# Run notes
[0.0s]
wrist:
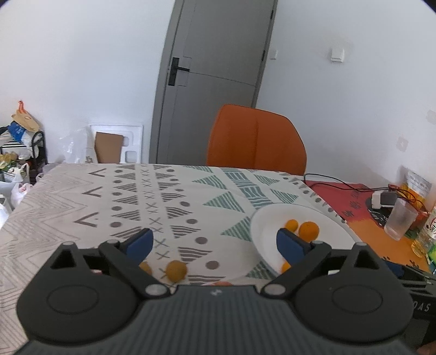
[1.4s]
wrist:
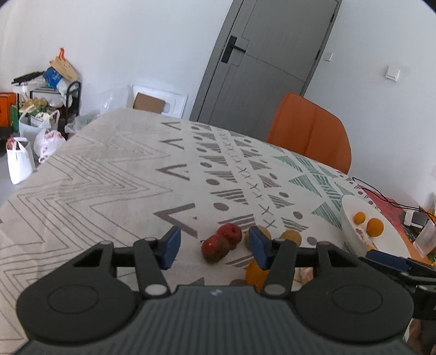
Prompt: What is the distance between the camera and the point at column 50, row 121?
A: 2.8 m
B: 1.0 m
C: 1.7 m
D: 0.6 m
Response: B

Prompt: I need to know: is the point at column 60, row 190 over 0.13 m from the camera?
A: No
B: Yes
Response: B

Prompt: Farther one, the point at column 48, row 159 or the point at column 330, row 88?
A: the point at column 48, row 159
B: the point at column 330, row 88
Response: B

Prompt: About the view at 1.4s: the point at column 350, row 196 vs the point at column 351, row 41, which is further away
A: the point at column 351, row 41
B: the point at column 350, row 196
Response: A

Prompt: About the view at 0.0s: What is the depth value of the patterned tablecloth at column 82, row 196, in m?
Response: 0.3 m

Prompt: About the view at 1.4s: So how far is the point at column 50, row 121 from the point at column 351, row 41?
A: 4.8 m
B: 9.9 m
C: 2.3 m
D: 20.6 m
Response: C

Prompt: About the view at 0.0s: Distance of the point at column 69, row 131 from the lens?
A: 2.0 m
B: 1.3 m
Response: B

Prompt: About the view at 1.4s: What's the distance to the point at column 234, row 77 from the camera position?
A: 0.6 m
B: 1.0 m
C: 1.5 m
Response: C

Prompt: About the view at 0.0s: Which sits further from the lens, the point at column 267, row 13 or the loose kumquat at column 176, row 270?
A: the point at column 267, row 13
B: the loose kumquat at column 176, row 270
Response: A

